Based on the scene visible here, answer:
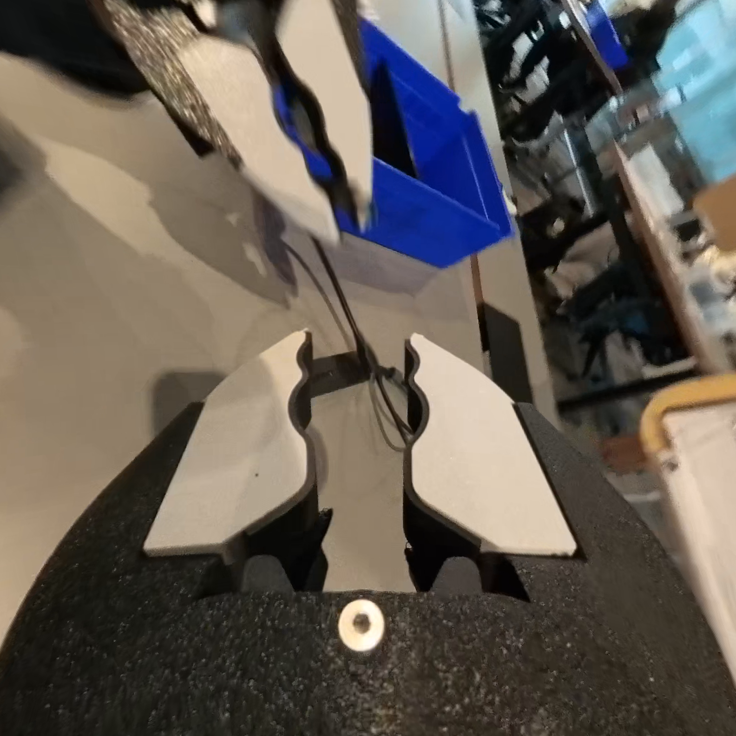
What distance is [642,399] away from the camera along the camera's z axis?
125.03 inches

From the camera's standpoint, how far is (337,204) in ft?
0.598

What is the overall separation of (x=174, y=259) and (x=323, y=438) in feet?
0.607

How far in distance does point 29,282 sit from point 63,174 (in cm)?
9.0

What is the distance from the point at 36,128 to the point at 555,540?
1.244 ft

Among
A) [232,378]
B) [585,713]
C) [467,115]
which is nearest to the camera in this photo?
[585,713]

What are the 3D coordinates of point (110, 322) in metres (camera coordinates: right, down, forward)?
(-0.171, -0.030, 0.246)

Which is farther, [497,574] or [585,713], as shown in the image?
[497,574]

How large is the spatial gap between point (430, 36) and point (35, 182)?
90.4cm

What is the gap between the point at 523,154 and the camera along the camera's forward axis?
135.33 inches

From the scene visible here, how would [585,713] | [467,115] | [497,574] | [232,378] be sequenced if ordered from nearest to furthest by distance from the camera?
1. [585,713]
2. [497,574]
3. [232,378]
4. [467,115]

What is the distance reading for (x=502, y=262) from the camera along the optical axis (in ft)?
2.168

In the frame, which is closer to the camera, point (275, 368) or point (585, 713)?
point (585, 713)

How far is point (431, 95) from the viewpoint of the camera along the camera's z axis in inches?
19.19

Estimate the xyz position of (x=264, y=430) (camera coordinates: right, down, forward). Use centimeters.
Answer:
(-2.3, 1.4, 8.4)

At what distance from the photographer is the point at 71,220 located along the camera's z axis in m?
0.251

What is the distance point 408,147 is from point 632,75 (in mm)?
3743

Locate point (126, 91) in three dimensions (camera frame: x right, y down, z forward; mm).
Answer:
(-202, -231, 310)

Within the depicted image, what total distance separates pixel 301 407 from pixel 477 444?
0.146 feet

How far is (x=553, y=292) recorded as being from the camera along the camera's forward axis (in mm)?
2730

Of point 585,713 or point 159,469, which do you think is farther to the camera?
point 159,469

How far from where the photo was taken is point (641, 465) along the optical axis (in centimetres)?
212.4

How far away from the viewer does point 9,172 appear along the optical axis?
0.238 metres
